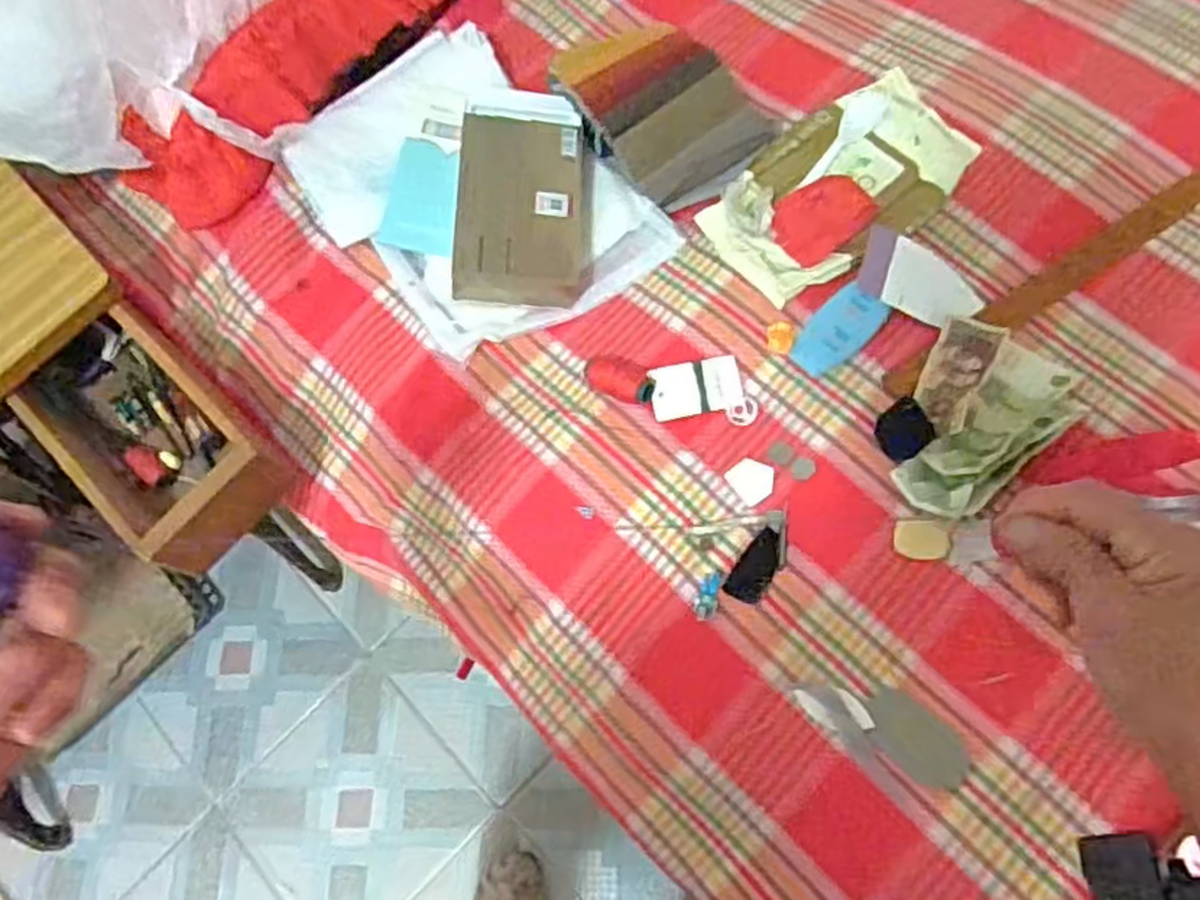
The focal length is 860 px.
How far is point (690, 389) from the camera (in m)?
0.674
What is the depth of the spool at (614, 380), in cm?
66.8
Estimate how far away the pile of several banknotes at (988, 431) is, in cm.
63.0
